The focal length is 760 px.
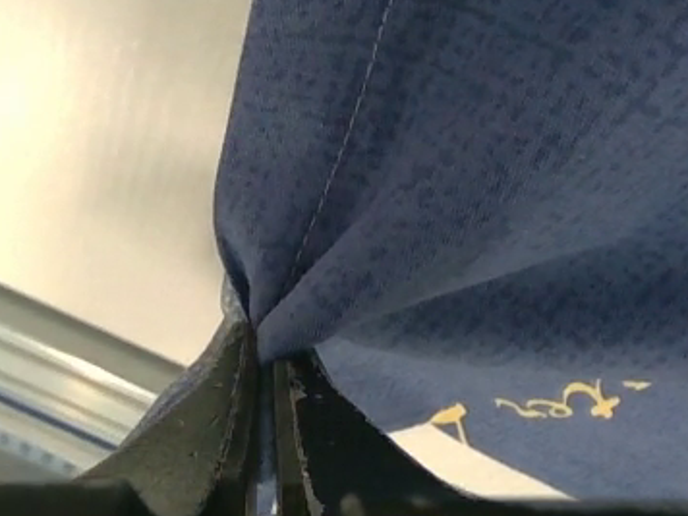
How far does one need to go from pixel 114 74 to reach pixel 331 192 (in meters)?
0.052

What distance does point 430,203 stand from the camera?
13.7cm

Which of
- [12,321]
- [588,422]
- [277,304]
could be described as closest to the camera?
[277,304]

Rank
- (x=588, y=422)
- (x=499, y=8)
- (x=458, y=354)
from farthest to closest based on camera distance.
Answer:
(x=588, y=422) > (x=458, y=354) > (x=499, y=8)

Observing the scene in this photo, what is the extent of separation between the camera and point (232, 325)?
136mm

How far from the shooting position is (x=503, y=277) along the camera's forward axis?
6.18 inches

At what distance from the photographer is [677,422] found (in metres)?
0.195

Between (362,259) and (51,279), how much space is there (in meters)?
0.126

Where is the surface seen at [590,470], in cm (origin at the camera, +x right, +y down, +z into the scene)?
(7.1, 6.1, 22.6)

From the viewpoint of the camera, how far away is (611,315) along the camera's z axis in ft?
0.516

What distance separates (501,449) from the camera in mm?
230

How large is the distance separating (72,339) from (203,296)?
0.244ft

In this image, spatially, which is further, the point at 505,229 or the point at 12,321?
the point at 12,321

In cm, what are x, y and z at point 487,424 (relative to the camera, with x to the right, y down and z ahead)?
(4.0, 4.6, 21.8)

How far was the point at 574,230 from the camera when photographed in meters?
0.143

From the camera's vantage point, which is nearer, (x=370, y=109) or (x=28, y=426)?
(x=370, y=109)

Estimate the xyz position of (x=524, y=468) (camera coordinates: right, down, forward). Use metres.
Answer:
(0.054, 0.064, 0.236)

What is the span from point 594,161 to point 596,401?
0.083 metres

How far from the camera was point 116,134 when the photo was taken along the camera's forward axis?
164mm

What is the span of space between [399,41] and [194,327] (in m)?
0.131

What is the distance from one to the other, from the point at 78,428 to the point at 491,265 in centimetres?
23.0

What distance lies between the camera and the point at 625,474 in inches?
8.78
